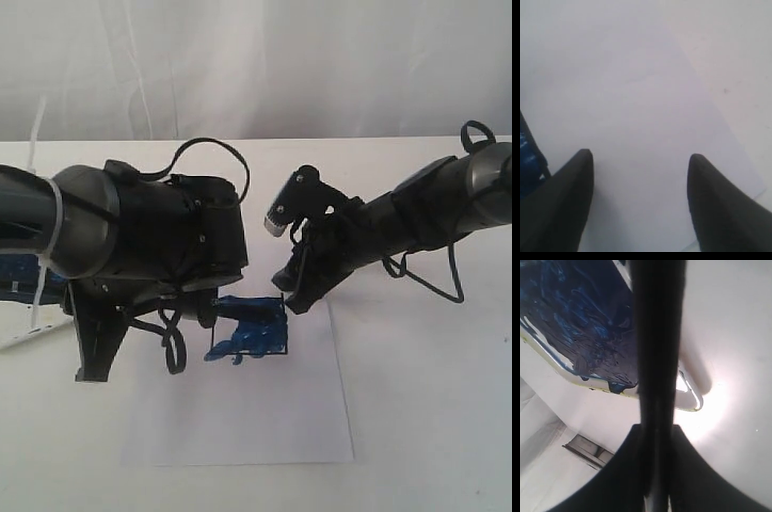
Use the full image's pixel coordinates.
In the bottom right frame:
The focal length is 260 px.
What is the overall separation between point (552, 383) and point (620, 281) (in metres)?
0.408

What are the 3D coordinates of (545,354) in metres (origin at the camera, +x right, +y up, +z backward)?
(-0.145, 0.046, -0.379)

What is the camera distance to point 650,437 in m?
0.096

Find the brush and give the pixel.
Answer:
[659, 339]

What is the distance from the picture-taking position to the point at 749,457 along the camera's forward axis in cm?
30.2

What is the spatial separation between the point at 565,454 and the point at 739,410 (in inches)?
42.95

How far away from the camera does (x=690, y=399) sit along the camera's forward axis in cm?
24.6

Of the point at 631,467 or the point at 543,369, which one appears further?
the point at 543,369

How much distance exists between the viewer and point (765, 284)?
12.4cm

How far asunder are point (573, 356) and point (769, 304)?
0.260 m

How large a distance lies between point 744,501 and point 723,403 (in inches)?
7.09

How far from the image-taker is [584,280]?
0.195 m

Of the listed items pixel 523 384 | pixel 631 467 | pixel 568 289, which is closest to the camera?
pixel 631 467

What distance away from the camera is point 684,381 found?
0.716 feet

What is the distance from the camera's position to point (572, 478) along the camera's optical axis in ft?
4.470

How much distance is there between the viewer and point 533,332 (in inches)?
13.50

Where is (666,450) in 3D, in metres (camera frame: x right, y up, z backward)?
(0.007, -0.022, -0.087)

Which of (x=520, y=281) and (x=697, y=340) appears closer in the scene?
(x=697, y=340)
